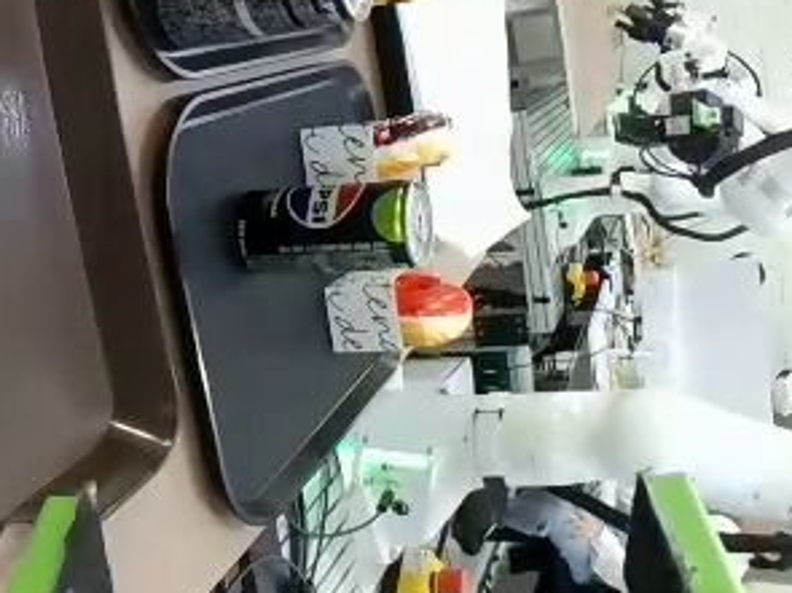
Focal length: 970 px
Q1. Width of the drink can at [361, 224] please.
A1. 46 millimeters

Q2. How long does the drink can at [361, 224] measure from end to end?
A2. 119 millimeters

